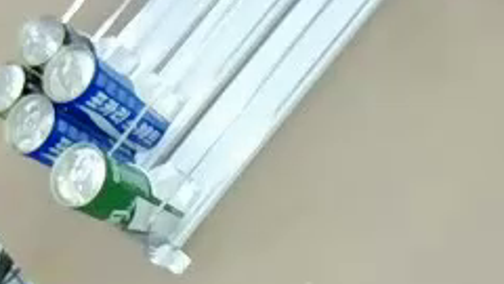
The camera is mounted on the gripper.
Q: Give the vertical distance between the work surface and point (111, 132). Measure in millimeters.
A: Point (111, 132) is 75 mm above the work surface.
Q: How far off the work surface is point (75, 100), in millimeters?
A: Point (75, 100) is 140 mm above the work surface.
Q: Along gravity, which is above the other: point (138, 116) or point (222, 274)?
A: Of point (138, 116) and point (222, 274), point (138, 116) is higher.
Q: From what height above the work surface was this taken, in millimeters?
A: The lens's height over the work surface is 606 mm.
